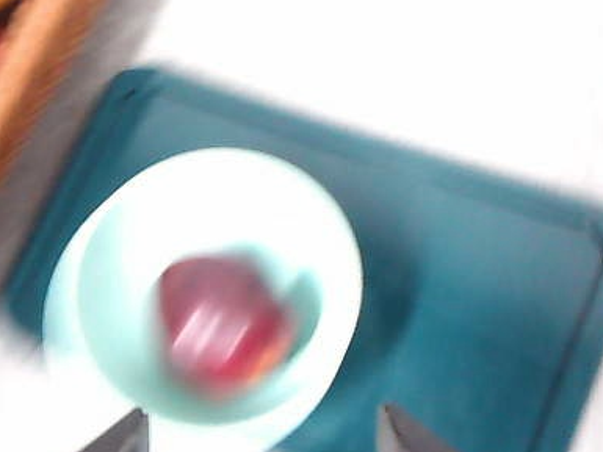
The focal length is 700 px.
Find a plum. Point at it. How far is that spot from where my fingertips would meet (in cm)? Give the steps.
Where the fingertips would meet: at (265, 430), depth ≈ 12.3 cm
Plum: at (227, 332), depth ≈ 27.1 cm
Ahead = object depth - fingertip depth = 27.1 - 12.3 = 14.8 cm
Right of the fingertips ≈ -1.3 cm
Down from the fingertips ≈ -0.2 cm
Straight-line distance = sqrt(ahead^2 + right^2 + down^2) = sqrt(14.8^2 + (-1.3)^2 + (-0.2)^2) = 14.9 cm
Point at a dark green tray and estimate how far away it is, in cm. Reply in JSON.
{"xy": [500, 277], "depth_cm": 30.9}
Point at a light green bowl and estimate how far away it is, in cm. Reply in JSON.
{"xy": [213, 199], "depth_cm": 31.0}
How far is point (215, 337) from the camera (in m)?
0.272
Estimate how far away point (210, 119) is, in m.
0.359
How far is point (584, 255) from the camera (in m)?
0.304
